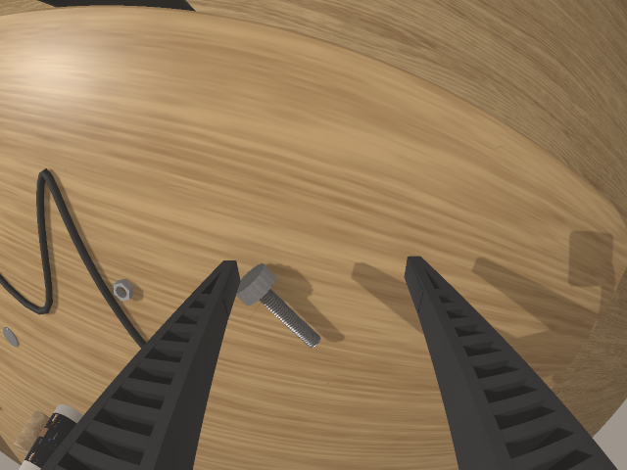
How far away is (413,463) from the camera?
0.903ft

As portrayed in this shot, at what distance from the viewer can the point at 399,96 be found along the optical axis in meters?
0.148

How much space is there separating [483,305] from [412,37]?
2.781 feet

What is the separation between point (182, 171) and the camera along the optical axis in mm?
156

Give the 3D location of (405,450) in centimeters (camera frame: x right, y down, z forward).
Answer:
(9.9, 23.3, 26.1)

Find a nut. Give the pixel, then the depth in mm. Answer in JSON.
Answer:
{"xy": [120, 292], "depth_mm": 177}

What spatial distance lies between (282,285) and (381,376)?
111 millimetres

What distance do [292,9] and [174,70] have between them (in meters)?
0.785

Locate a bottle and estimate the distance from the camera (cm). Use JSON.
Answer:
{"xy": [51, 437], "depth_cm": 18.3}

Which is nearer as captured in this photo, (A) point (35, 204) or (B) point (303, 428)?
(A) point (35, 204)

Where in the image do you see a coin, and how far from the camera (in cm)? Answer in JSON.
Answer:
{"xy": [10, 337], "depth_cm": 19.3}

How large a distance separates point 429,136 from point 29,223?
11.10 inches

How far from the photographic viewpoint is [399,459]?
0.268 meters

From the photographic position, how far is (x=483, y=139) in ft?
0.514

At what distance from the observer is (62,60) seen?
12.4 centimetres

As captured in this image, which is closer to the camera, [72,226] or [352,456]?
[72,226]

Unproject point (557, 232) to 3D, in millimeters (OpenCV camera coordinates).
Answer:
(187, -2, 181)

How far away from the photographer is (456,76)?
776 millimetres

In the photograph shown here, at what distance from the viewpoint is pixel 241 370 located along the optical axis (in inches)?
8.10

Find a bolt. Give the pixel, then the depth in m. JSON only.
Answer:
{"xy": [259, 288], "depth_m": 0.157}

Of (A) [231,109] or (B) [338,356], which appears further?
(B) [338,356]

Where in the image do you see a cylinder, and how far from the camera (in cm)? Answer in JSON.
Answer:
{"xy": [33, 430], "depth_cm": 21.0}
